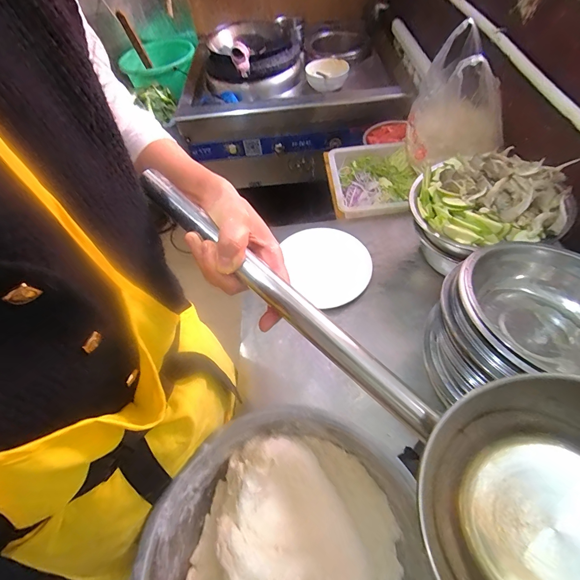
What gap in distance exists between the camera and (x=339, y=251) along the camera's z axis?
76.5 centimetres

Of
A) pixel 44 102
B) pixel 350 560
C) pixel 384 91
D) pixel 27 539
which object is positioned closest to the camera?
pixel 44 102

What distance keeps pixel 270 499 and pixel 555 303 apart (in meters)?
0.503

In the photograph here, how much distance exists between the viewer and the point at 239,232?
0.883 feet

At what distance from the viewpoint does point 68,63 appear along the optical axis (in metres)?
0.207

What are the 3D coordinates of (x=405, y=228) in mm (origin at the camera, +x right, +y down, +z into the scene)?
(281, -150, 801)

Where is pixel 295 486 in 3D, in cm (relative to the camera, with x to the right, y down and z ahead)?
(0.8, 26.7, 44.8)

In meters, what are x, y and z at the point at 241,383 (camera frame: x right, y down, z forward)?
(-0.090, 0.172, 0.608)

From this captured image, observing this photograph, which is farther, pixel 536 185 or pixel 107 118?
pixel 536 185

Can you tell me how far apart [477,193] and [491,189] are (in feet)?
0.091

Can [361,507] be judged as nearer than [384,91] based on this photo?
Yes

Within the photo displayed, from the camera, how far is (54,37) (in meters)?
0.197

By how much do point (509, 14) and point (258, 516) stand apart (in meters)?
1.124

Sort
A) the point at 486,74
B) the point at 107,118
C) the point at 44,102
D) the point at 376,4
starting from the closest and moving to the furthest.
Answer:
the point at 44,102, the point at 107,118, the point at 486,74, the point at 376,4

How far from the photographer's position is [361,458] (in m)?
0.460

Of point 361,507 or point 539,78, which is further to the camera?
point 539,78

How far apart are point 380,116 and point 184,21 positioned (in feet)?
3.431

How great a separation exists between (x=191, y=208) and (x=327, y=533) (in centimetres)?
39.9

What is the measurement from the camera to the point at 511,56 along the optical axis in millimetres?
730

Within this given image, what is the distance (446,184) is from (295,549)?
643 millimetres

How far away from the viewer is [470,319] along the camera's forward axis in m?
0.400

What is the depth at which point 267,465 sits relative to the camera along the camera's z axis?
43.3 centimetres

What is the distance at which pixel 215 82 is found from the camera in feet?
4.583
